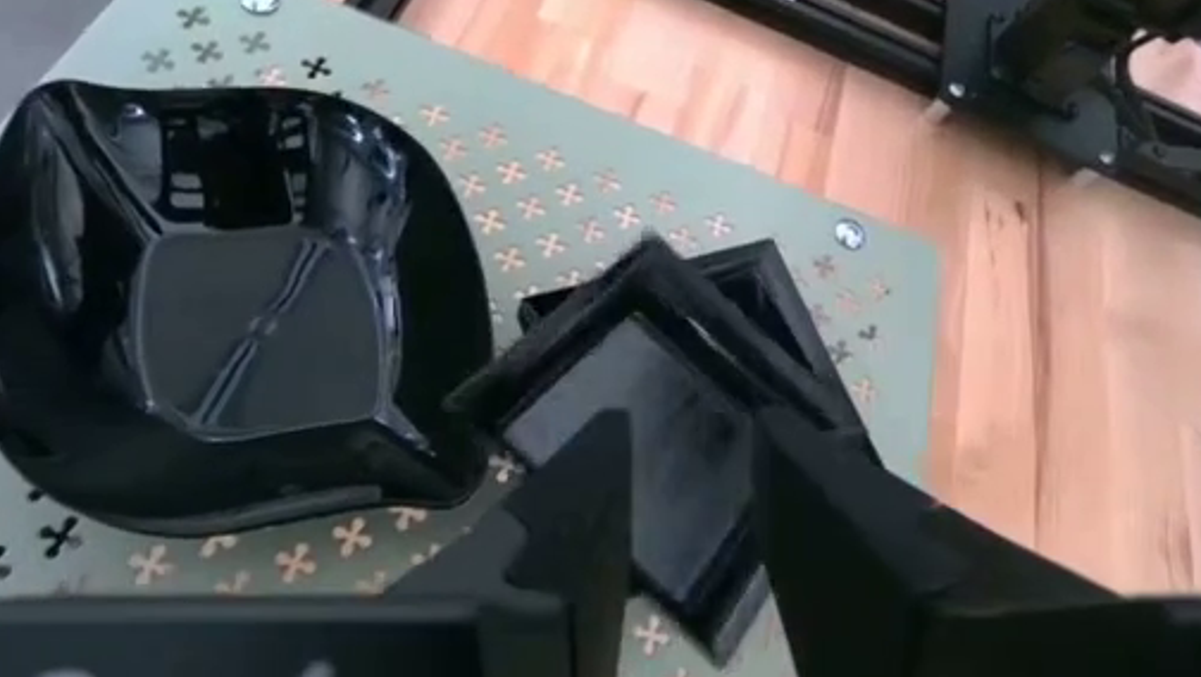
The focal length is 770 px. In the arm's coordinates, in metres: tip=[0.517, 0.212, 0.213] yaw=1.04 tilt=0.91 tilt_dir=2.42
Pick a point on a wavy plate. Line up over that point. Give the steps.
Wavy plate: at (229, 308)
Spot straight below the gripper: (523, 652)
Error right in the image ≈ -0.082 m
Error up in the image ≈ 0.040 m
Image right, in the arm's axes = (cos(yaw), sin(yaw)) = (cos(1.04), sin(1.04)) = (0.506, 0.862)
Image up, in the arm's axes = (-sin(yaw), cos(yaw)) = (-0.862, 0.506)
Move = error right × image right + error up × image up = -0.082 × (0.506, 0.862) + 0.040 × (-0.862, 0.506) = (-0.076, -0.050) m
Goal = tip + move = (0.517, 0.212) + (-0.076, -0.050) = (0.441, 0.162) m
Distance to move = √((-0.076)² + (-0.050)²) = 0.091 m
Lined up to begin with (within 0.02 m)? 0.091 ≥ 0.02, so no
